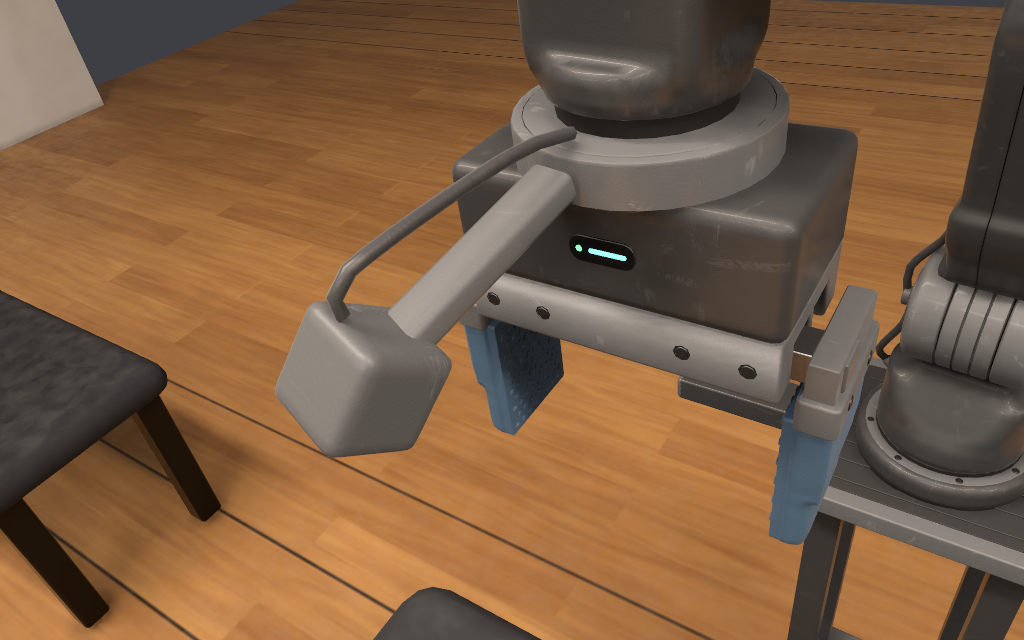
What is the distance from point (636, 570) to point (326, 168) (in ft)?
8.038

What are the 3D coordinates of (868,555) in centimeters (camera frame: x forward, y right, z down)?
(157.0, 73.8, 48.7)

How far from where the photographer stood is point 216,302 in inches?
104.70

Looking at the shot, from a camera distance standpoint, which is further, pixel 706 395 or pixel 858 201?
pixel 858 201

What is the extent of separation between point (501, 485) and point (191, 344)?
1.245 meters

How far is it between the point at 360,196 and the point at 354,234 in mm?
312

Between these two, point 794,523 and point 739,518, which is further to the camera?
point 739,518

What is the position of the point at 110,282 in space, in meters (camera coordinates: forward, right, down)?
(2.866, -1.517, -0.142)

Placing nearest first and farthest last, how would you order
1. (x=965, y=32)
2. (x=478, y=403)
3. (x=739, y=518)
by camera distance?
(x=739, y=518) < (x=478, y=403) < (x=965, y=32)

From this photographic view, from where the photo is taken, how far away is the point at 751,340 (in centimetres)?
18.6

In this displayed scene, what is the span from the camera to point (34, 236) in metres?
3.262

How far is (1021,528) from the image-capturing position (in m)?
0.570

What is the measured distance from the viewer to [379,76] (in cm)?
432.9

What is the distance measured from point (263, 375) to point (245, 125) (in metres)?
2.164

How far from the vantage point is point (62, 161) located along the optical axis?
3916 mm

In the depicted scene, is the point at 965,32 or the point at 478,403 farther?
the point at 965,32

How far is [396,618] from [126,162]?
12.267 ft

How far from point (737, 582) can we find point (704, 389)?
962 mm

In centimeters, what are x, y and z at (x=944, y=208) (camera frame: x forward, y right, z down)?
(254.0, 144.9, -37.3)

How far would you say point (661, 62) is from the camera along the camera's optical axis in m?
0.162

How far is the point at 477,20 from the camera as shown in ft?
16.253

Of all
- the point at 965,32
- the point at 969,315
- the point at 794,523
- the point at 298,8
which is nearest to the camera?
the point at 794,523

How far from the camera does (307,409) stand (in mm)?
148
